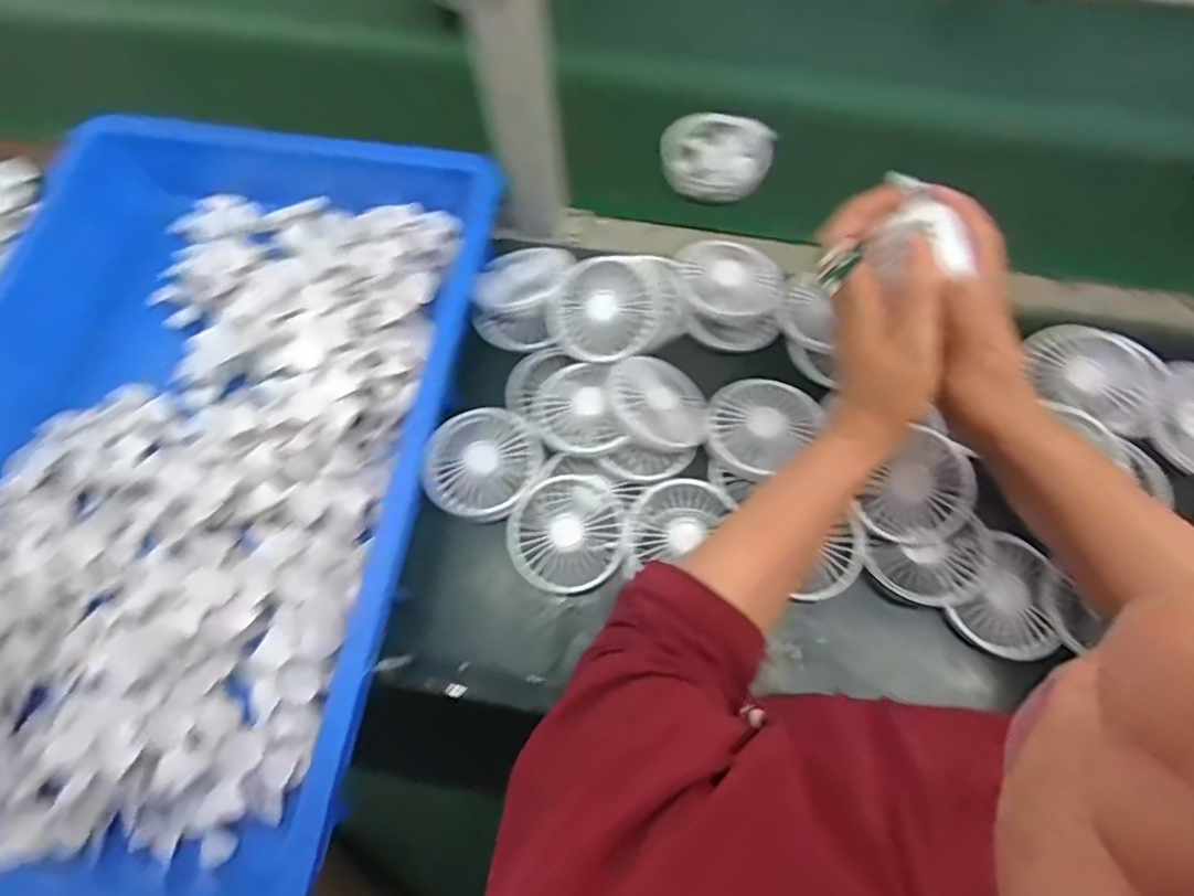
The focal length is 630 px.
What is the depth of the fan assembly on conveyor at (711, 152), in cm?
62.4
